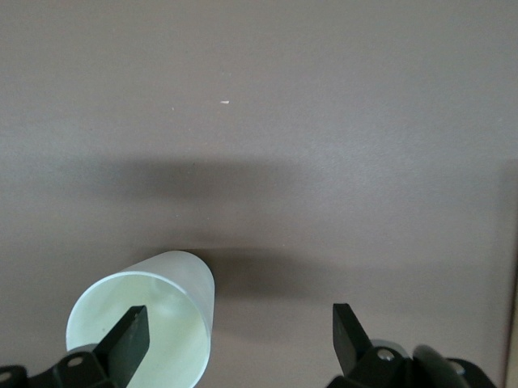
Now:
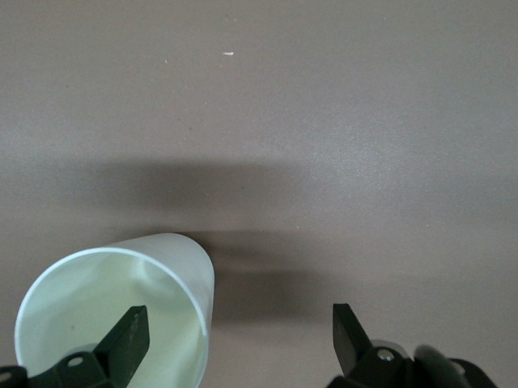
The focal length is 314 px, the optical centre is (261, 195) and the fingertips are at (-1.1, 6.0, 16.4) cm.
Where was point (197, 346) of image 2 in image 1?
[198, 347]
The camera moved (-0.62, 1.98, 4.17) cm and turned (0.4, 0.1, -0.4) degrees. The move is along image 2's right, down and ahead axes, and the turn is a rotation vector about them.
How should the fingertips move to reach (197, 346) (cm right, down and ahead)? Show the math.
Same point in image 1: (198, 347)
Lens distortion: small
Corrected for the turn = (198, 347) rotated by (-0.4, -0.1, 0.4) degrees = (196, 349)
Parallax in y = 349 − 346 = 3 px, too small to triangulate
Depth by eye ≈ 15.0 cm
Right of the camera = (x − centre x) × depth ÷ focal length = (197 − 261) × 15.0 ÷ 314 = -3.1 cm
Down from the camera = (y − centre y) × depth ÷ focal length = (346 − 195) × 15.0 ÷ 314 = 7.2 cm
From the fingertips = (right, down, depth) − fingertips = (-3.1, 7.2, 15.0) − (-1.1, 6.0, 16.4) = (-2.0, 1.2, -1.4) cm
Would the fingertips close on that exact spot? maybe
